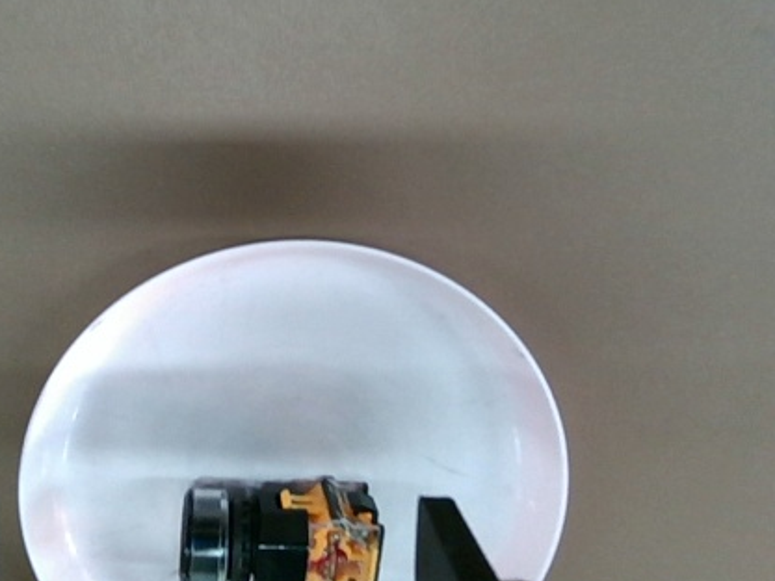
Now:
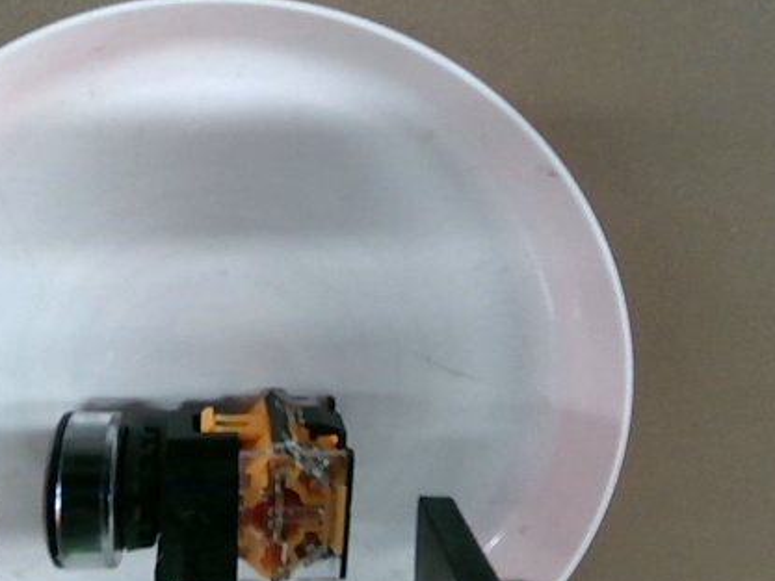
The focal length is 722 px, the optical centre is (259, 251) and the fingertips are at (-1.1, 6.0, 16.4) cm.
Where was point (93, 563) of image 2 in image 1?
out of view
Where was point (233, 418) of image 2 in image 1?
[302, 498]
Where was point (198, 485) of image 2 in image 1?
[282, 544]
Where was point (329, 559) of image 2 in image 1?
out of view
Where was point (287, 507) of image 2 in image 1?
[337, 561]
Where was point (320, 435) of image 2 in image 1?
[360, 512]
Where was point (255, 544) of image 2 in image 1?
out of view
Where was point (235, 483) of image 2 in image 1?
[305, 544]
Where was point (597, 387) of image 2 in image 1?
[544, 487]
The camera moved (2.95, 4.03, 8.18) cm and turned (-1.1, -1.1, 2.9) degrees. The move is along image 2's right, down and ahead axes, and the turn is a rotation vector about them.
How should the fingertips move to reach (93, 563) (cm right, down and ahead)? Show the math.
Same point in image 1: out of view, so can't triangulate
Depth by eye ≈ 15.8 cm
Right of the camera = (x − centre x) × depth / focal length = (93 − 259) × 15.8 / 722 = -3.6 cm
Down from the camera = (y − centre y) × depth / focal length = (563 − 251) × 15.8 / 722 = 6.8 cm
Offset = (right, down, depth) − fingertips = (-3.6, 6.8, 15.8) − (-1.1, 6.0, 16.4) = (-2.5, 0.8, -0.6) cm
Would the fingertips close on that exact spot? maybe
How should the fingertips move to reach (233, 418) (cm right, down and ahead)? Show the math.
Same point in image 1: (302, 498)
Lens distortion: small
With the camera's turn undone = (302, 498) rotated by (1.1, 1.1, -2.9) degrees = (328, 480)
Disparity in x = 328 − 233 = 95 px
Pixels from centre = 328 − 259 = 69 px
Depth = (focal length × move right − pixels from centre × move ahead) / disparity = (722 × 2.95 − 69 × 8.18) / 95 = (2129.9 − 564.42) / 95 = 1565.48 / 95 = 16.5 cm
Right of the camera = (x − centre x) × depth / focal length = (233 − 259) × 16.5 / 722 = -0.6 cm
Down from the camera = (y − centre y) × depth / focal length = (418 − 251) × 16.5 / 722 = 3.8 cm
Offset = (right, down, depth) − fingertips = (-0.6, 3.8, 16.5) − (-1.1, 6.0, 16.4) = (0.5, -2.2, 0.1) cm
Would the fingertips close on that exact spot? no
